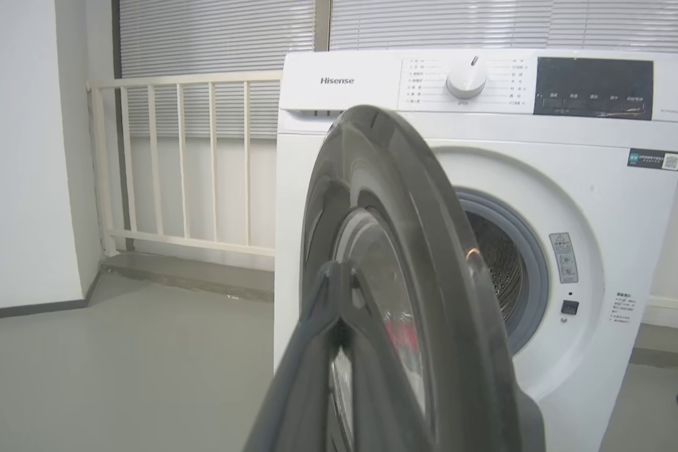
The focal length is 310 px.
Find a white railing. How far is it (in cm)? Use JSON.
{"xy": [262, 76], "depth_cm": 131.6}
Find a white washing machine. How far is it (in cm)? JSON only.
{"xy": [553, 126], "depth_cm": 42.2}
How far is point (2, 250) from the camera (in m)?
1.23
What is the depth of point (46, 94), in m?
1.19
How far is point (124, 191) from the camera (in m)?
1.75
